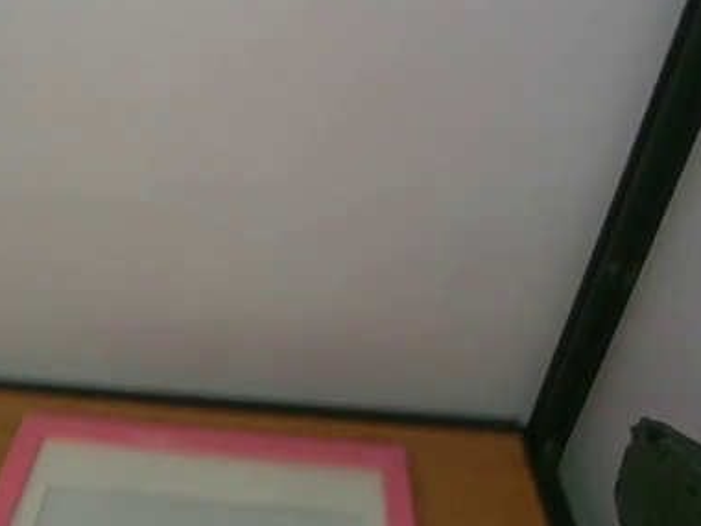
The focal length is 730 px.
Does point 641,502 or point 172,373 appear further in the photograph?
point 172,373

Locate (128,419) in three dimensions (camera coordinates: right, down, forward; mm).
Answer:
(-204, 144, 655)

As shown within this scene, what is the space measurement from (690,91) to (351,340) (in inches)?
13.43

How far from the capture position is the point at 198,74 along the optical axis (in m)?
0.52

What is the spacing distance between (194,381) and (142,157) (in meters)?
0.25

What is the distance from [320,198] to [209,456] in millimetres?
242

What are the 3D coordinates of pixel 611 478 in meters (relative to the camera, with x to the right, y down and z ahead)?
(0.213, 0.177, 0.643)

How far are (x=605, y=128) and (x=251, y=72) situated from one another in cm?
27.1

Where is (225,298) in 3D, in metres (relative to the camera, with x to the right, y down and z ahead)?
(-0.112, 0.031, 0.644)

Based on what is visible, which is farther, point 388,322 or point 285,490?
point 388,322

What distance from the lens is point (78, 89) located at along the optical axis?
0.52 m

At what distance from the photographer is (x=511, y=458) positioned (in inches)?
27.05

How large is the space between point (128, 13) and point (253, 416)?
0.38m

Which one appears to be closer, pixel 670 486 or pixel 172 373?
pixel 670 486

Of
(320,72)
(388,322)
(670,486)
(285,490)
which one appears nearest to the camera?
(670,486)

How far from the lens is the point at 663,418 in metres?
0.57

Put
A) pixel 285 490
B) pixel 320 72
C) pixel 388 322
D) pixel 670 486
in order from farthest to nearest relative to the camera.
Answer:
pixel 388 322
pixel 285 490
pixel 320 72
pixel 670 486

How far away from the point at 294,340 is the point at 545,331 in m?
0.23

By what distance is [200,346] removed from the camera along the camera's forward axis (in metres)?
0.68

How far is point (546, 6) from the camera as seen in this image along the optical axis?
506 millimetres

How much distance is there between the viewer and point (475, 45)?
20.47 inches

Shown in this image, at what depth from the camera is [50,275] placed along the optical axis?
0.62m

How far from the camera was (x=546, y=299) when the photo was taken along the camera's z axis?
66.2cm
